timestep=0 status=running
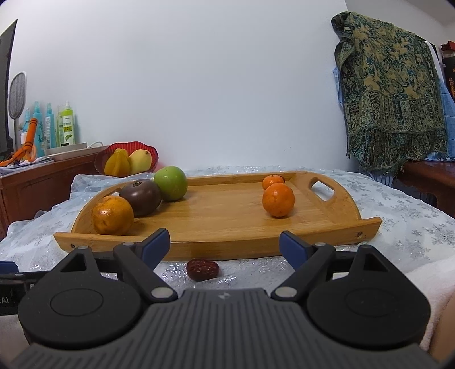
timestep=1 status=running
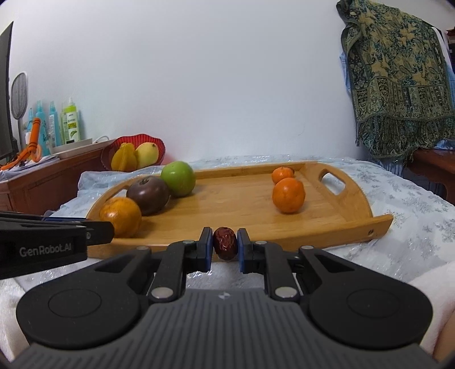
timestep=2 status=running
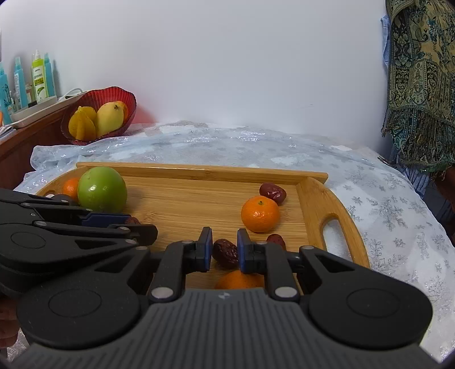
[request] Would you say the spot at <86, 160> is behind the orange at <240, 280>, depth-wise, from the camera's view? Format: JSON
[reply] {"answer": true}
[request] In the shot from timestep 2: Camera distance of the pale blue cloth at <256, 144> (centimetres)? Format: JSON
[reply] {"answer_cm": 41.0}
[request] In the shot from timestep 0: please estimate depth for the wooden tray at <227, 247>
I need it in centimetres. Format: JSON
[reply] {"answer_cm": 18.7}
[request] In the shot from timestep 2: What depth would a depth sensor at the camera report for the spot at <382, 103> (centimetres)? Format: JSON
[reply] {"answer_cm": 46.6}
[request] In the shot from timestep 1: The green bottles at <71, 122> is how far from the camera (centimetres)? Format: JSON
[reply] {"answer_cm": 62.9}
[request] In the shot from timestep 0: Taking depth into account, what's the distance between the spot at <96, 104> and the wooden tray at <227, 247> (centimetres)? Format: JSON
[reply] {"answer_cm": 87.8}
